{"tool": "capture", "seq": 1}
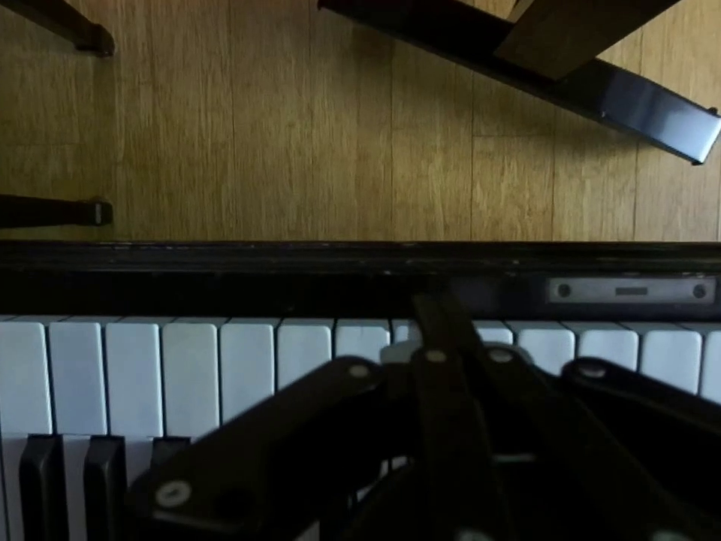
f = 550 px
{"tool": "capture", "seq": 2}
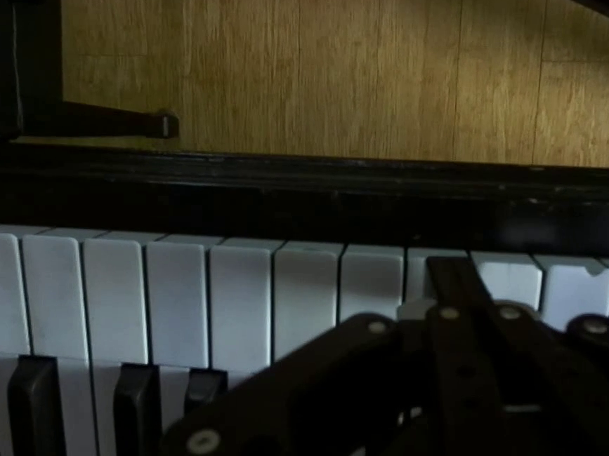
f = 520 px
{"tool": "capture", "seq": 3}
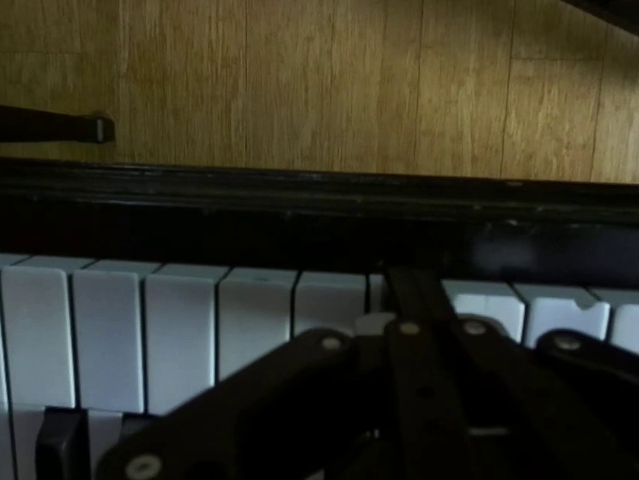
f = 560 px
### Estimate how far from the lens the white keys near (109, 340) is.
17.7 centimetres

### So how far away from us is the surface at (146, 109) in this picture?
89.2 centimetres

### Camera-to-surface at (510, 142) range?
87.6 centimetres

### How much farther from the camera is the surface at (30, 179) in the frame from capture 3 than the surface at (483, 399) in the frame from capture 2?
11.2 centimetres

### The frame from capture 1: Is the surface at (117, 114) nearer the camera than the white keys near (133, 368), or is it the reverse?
the white keys near (133, 368)

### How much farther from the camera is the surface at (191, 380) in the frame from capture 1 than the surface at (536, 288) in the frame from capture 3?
4.5 centimetres

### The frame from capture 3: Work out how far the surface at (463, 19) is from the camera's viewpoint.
85.0 centimetres

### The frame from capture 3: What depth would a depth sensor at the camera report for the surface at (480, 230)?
18.0 centimetres

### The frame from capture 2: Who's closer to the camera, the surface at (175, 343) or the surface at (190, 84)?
the surface at (175, 343)

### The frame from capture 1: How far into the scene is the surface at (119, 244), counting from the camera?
26.2 centimetres

